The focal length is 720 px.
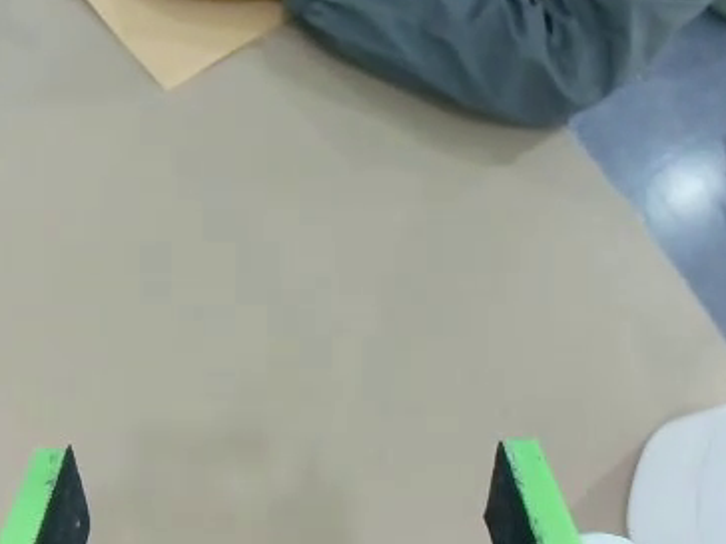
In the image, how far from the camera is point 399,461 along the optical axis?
492 mm

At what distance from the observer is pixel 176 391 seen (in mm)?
477

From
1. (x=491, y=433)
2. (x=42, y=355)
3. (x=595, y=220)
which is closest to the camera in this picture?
(x=42, y=355)

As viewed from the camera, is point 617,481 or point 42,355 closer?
point 42,355

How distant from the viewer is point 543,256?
56.6 centimetres

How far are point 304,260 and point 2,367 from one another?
229 millimetres

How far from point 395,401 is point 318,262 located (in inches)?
4.54

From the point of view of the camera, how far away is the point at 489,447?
1.668 feet

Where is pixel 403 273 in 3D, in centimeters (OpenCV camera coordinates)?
(3.0, 0.2, 53.7)

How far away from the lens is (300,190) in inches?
21.34

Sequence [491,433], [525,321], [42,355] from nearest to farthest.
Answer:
[42,355] → [491,433] → [525,321]

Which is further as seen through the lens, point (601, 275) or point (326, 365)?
point (601, 275)

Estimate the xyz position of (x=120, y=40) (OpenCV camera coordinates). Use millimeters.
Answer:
(-197, -191, 553)

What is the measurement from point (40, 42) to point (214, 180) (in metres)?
0.20

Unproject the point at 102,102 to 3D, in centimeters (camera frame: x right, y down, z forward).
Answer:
(-20.3, -13.3, 53.3)

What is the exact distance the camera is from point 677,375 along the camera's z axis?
0.56 m

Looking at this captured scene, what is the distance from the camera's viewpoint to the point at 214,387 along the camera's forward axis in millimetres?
483

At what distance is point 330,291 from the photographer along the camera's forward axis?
1.711 ft

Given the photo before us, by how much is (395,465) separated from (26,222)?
31.8 centimetres

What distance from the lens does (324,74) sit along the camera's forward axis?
1.902 feet

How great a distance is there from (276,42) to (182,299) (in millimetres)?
234

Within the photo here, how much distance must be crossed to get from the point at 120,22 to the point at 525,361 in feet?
1.39

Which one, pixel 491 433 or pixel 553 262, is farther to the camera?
pixel 553 262
